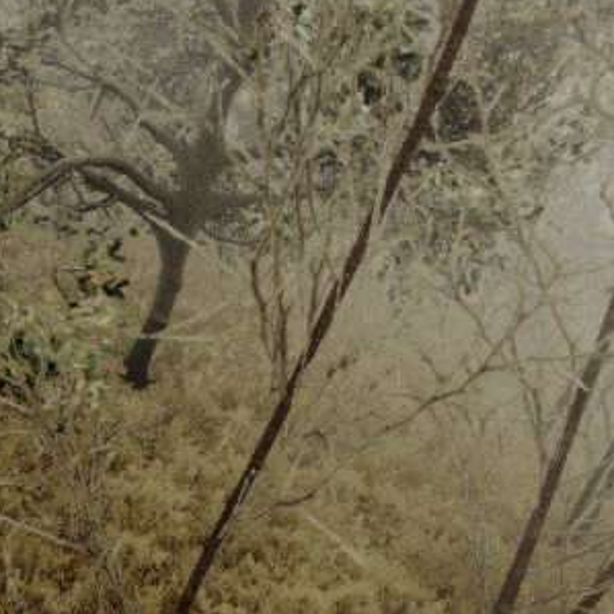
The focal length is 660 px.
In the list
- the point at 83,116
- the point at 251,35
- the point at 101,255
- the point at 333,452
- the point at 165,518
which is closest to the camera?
the point at 101,255

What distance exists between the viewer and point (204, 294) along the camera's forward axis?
478 inches

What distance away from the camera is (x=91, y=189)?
8444 mm

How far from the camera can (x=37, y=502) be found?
5928mm

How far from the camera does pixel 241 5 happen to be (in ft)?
24.4

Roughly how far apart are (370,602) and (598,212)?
20055 millimetres

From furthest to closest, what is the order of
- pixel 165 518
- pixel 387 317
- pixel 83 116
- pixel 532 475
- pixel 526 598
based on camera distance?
pixel 387 317
pixel 532 475
pixel 83 116
pixel 526 598
pixel 165 518

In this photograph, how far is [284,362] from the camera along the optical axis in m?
3.42

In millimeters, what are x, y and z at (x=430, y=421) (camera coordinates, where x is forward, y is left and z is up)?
(10945, -2101, -1983)

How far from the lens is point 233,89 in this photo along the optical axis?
301 inches

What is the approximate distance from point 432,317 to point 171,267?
12.2 metres

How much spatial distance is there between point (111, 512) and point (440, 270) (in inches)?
137

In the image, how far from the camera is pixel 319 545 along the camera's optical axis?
601 centimetres

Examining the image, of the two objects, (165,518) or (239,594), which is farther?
(165,518)

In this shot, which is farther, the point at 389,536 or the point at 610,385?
the point at 610,385

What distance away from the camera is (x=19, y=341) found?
507 cm

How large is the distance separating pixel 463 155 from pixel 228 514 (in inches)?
152

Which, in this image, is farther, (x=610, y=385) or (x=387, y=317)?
(x=387, y=317)

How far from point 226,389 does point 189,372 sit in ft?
1.74

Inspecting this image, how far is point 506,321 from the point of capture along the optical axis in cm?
2192

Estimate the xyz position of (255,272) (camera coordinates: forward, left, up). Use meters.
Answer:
(2.94, 0.22, 0.14)

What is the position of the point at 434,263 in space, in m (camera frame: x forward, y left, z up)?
(4.62, -0.90, 0.28)

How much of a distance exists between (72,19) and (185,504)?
6216 mm
